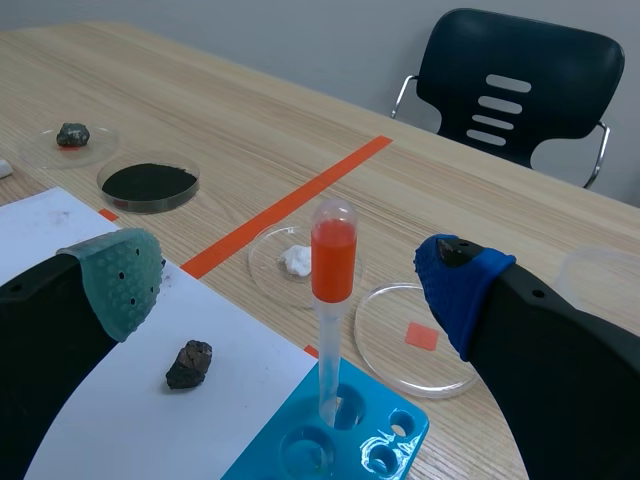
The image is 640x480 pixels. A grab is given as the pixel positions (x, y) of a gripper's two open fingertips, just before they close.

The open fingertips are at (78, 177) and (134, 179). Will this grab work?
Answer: Yes

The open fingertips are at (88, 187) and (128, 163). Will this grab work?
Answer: No

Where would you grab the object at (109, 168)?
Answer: [[91, 177], [123, 177]]

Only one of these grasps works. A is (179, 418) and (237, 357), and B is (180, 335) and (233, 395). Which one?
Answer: B

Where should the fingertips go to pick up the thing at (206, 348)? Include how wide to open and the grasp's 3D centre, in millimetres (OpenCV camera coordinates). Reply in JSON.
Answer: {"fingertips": [[174, 351], [212, 395]], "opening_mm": 39, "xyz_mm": [-77, 78, 226]}

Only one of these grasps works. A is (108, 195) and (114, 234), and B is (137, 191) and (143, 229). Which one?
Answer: B

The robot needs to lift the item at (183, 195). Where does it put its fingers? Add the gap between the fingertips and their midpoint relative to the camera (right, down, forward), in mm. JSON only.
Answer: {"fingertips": [[156, 197], [158, 221]], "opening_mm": 36, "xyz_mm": [-147, -25, 339]}

